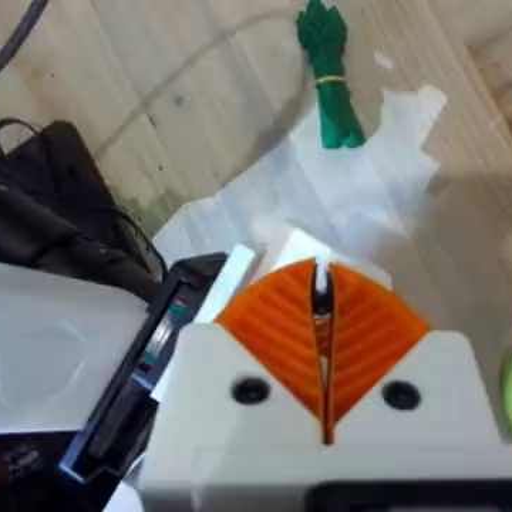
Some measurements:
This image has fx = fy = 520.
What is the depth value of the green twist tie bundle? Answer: Approximately 352 mm.
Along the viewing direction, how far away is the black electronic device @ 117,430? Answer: I'd estimate 213 mm.
